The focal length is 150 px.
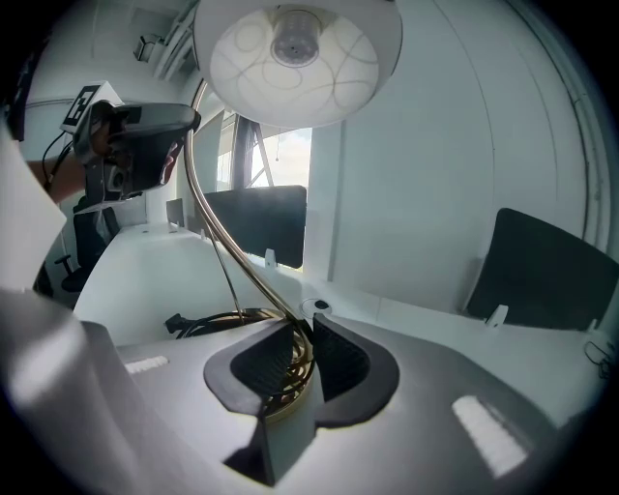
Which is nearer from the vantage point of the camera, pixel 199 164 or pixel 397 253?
pixel 397 253

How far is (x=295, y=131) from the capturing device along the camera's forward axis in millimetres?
693

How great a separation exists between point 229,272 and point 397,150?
56.3 cm

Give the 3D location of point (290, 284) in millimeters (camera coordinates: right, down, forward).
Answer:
(-47, 98, 369)

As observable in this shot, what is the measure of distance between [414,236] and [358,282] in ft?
0.65

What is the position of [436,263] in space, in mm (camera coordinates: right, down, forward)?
(324, 42, 299)

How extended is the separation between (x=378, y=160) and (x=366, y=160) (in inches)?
1.26

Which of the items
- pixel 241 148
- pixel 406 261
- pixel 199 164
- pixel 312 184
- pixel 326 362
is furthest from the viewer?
pixel 199 164

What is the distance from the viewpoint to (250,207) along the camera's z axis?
0.46 metres

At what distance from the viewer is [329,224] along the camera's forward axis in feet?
1.35

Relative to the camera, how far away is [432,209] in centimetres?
28.2

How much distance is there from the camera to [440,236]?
0.28 meters

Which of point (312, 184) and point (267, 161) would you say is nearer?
point (312, 184)

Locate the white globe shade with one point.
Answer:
[295, 58]

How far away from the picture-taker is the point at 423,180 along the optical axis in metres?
0.28

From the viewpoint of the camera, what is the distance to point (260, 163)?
847mm

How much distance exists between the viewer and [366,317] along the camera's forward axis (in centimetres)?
26.3

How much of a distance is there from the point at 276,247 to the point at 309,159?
0.29m
